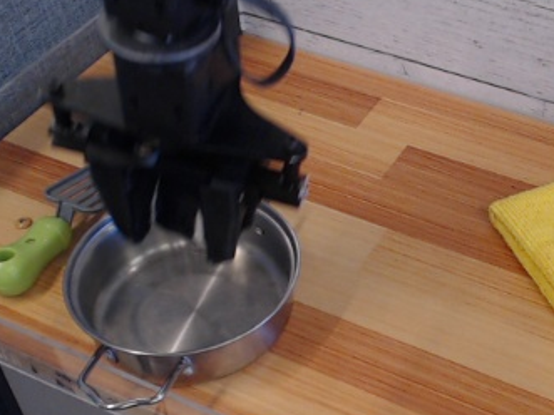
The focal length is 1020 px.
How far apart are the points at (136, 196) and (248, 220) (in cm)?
4.6
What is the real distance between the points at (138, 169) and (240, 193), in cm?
5.1
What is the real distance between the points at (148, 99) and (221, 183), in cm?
4.1
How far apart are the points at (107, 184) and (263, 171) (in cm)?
6.1
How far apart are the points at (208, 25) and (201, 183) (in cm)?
7.2
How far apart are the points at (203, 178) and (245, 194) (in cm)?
1.8
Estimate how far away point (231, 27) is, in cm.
37.4
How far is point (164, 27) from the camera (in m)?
0.33
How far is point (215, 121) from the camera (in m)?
0.38
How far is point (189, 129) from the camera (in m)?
0.36
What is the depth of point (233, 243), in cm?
40.4
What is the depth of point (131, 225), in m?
0.41
